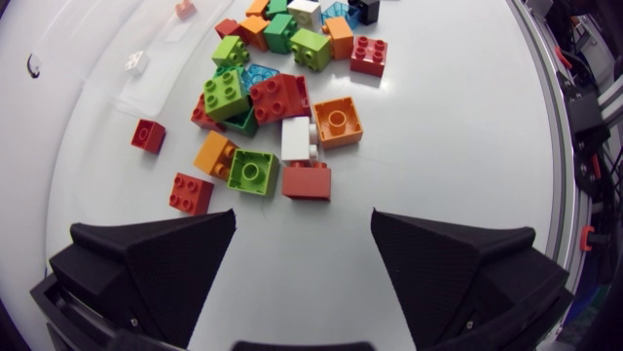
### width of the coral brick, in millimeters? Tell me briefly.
About 21 mm across.

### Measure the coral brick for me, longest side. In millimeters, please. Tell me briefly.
Estimated 31 mm.

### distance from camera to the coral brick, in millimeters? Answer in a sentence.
It's 142 mm away.

